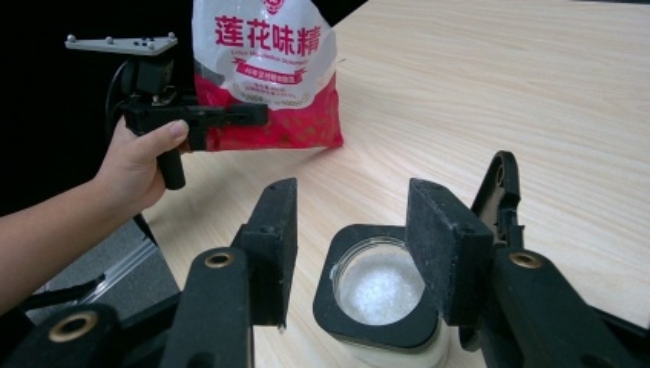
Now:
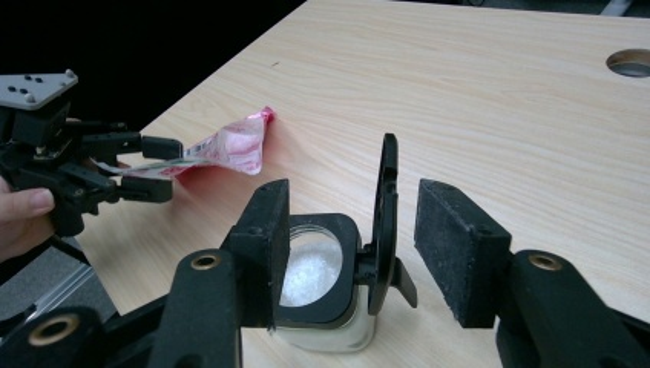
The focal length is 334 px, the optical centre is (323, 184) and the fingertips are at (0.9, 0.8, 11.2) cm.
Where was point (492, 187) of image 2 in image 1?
[591, 209]
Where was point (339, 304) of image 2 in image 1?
[421, 329]
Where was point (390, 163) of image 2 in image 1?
[513, 188]
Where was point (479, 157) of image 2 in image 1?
[573, 172]
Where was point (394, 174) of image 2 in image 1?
[516, 201]
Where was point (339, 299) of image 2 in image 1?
[421, 324]
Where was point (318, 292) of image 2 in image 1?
[393, 309]
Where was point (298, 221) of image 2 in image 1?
[375, 232]
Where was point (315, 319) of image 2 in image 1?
[395, 342]
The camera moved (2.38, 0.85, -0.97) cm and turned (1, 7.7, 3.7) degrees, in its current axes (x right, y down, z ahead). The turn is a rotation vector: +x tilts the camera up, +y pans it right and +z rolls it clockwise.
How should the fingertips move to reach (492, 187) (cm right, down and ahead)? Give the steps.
Same point in image 1: (591, 209)
Lens distortion: small
Without the rotation = (591, 209) rotated by (-1, -7.7, -3.7) degrees = (525, 198)
Shift in x = 525 - 492 = 33 px
Pixels from centre = 525 - 323 = 202 px
Depth = (focal length * move right - pixels from centre * move ahead) / shift = (334 * 2.38 - 202 * (-0.97)) / 33 = (794.92 - (-195.94)) / 33 = 990.86 / 33 = 30.0 cm
Right of the camera = (x - centre x) * depth / focal length = (492 - 323) * 30.0 / 334 = 15.2 cm
Down from the camera = (y - centre y) * depth / focal length = (187 - 184) * 30.0 / 334 = 0.3 cm
From the fingertips = (right, down, depth) - fingertips = (15.2, 0.3, 30.0) - (0.9, 0.8, 11.2) = (14.3, -0.5, 18.8) cm
Would closing now pinch that exact spot? no
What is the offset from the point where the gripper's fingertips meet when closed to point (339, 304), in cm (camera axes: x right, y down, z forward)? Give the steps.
Same point in image 1: (421, 329)
Lens distortion: small
Without the rotation = (421, 329) rotated by (-1, -7.7, -3.7) degrees = (383, 326)
Shift in x = 383 - 339 = 44 px
Pixels from centre = 383 - 323 = 60 px
Depth = (focal length * move right - pixels from centre * move ahead) / shift = (334 * 2.38 - 60 * (-0.97)) / 44 = (794.92 - (-58.2)) / 44 = 853.12 / 44 = 19.4 cm
Right of the camera = (x - centre x) * depth / focal length = (339 - 323) * 19.4 / 334 = 0.9 cm
Down from the camera = (y - centre y) * depth / focal length = (304 - 184) * 19.4 / 334 = 7.0 cm
From the fingertips = (right, down, depth) - fingertips = (0.9, 7.0, 19.4) - (0.9, 0.8, 11.2) = (0.0, 6.2, 8.2) cm
Would closing now pinch that exact spot? no
